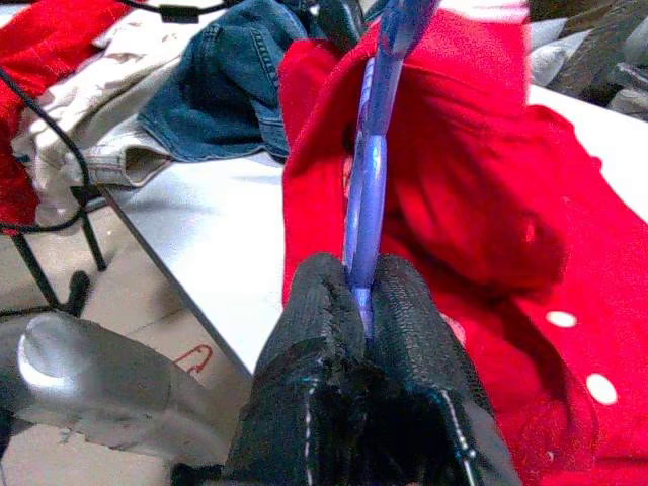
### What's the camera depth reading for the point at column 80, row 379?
34.6 centimeters

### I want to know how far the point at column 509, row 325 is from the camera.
21.2 centimeters

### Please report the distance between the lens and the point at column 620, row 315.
24.1 centimeters

